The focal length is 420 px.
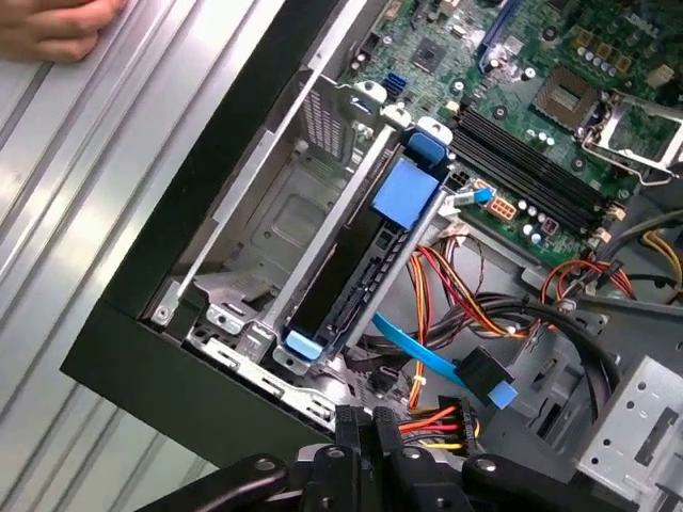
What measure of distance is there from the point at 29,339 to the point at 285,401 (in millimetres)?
286

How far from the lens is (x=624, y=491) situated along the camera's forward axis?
0.626 feet

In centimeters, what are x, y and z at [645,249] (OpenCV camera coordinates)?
(25.2, -1.1, 34.7)

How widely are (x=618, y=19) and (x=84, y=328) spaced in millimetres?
425

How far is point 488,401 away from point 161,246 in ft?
0.455

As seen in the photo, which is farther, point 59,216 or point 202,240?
point 59,216

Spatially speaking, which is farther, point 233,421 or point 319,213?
point 319,213

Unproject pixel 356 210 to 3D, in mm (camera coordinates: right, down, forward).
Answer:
(7, -24, 195)

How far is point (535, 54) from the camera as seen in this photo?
1.093ft

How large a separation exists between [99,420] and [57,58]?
298mm

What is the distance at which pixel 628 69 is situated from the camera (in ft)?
1.092

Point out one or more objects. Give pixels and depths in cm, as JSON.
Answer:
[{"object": "disk", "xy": [363, 267], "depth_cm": 19.6}]

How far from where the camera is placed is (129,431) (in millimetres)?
349

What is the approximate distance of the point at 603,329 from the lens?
0.915 feet

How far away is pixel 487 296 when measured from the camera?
1.000ft

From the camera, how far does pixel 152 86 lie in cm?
34.5

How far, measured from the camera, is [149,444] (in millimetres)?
349

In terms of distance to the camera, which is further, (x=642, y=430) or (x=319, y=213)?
(x=319, y=213)
